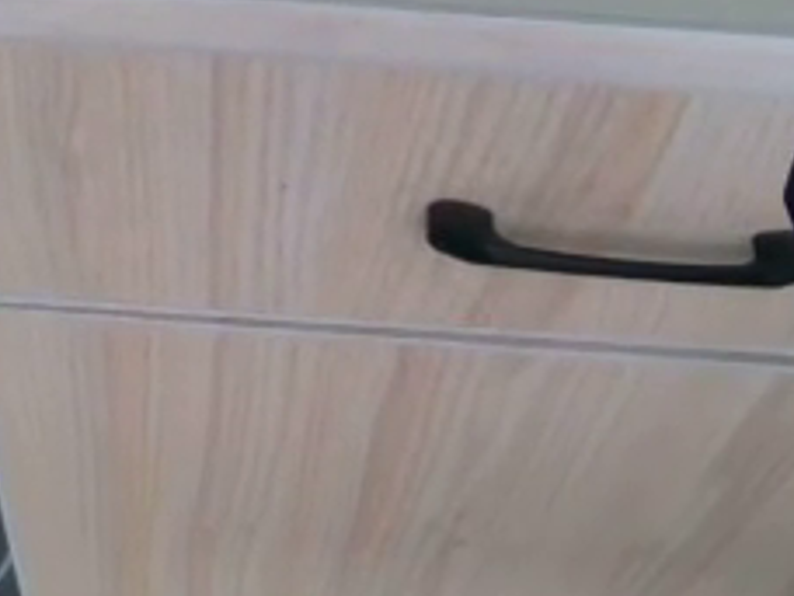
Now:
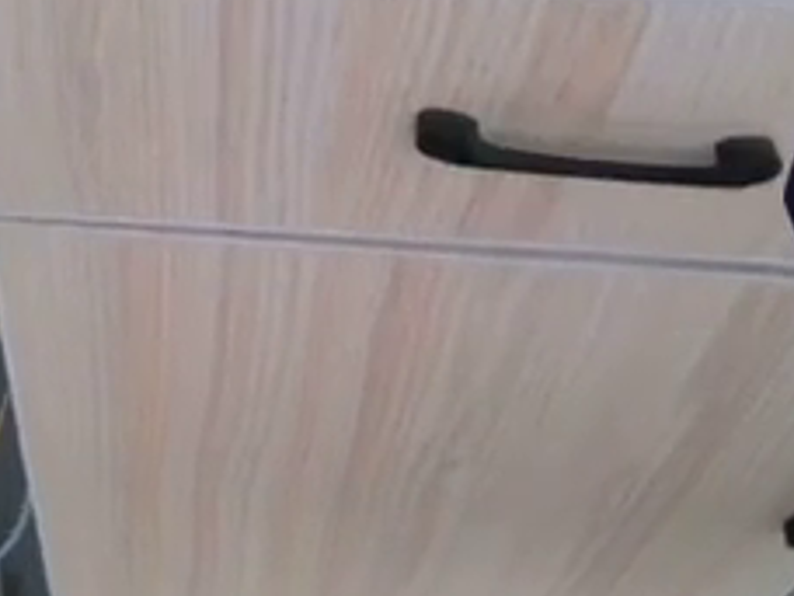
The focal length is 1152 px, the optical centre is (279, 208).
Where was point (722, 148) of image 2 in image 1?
[758, 242]
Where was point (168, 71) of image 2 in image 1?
[156, 160]
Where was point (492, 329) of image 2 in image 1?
[504, 415]
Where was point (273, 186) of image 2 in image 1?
[270, 275]
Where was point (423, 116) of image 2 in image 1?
[434, 209]
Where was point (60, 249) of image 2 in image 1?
[41, 333]
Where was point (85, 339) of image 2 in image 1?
[68, 420]
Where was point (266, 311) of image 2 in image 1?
[262, 395]
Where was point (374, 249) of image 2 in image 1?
[378, 337]
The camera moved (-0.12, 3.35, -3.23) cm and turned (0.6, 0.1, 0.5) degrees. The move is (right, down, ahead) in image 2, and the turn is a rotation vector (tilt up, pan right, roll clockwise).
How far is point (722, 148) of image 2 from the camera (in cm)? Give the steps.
In image 1: (758, 242)
Lens distortion: small
Without the rotation = (758, 242) rotated by (-0.6, -0.1, -0.5) degrees = (756, 250)
Parallax in y = 250 − 148 = 102 px
Pixels from centre = 250 − 208 = 42 px
Depth = (focal length × move down − pixels from centre × move ahead) ÷ parallax = (1152 × 3.35 − 42 × (-3.23)) ÷ 102 = (3859.2 − (-135.66)) ÷ 102 = 3994.86 ÷ 102 = 39.2 cm
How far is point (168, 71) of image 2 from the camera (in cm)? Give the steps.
In image 1: (156, 160)
Lens distortion: small
Without the rotation = (156, 160) rotated by (-0.6, -0.1, -0.5) degrees = (154, 173)
Parallax in y = 173 − 71 = 102 px
Pixels from centre = 173 − 208 = -35 px
Depth = (focal length × move down − pixels from centre × move ahead) ÷ parallax = (1152 × 3.35 − (-35) × (-3.23)) ÷ 102 = (3859.2 − 113.05) ÷ 102 = 3746.15 ÷ 102 = 36.7 cm
